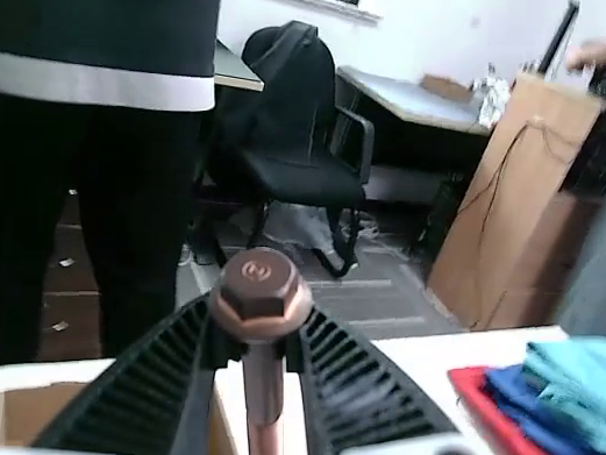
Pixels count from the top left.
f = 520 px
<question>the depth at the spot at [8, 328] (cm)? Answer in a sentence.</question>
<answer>That's 90 centimetres.</answer>
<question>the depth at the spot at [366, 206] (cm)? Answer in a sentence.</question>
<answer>That's 249 centimetres.</answer>
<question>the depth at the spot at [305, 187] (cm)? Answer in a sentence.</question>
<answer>That's 165 centimetres.</answer>
